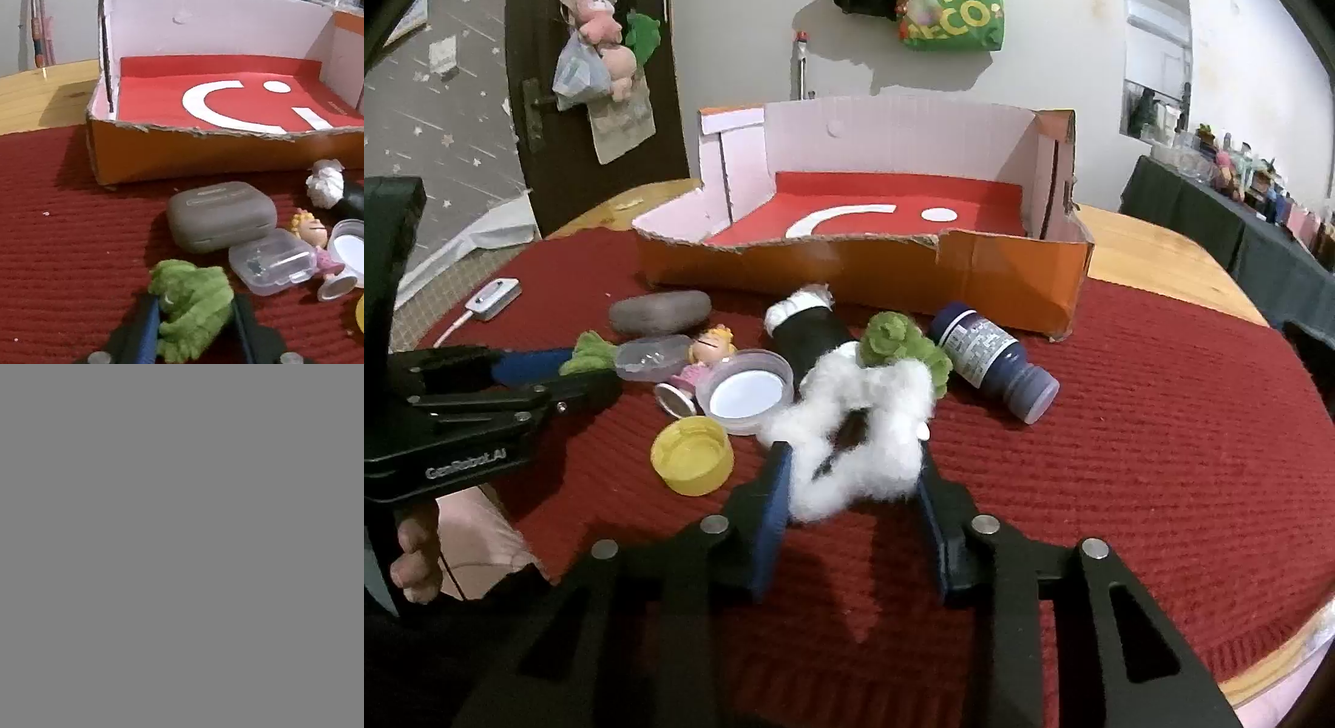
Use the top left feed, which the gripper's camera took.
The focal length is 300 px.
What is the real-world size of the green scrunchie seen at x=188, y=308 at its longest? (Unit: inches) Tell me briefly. Roughly 1.5 inches.
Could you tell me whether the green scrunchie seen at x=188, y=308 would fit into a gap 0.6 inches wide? no
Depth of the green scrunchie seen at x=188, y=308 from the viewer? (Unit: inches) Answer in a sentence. The depth is 4.3 inches.
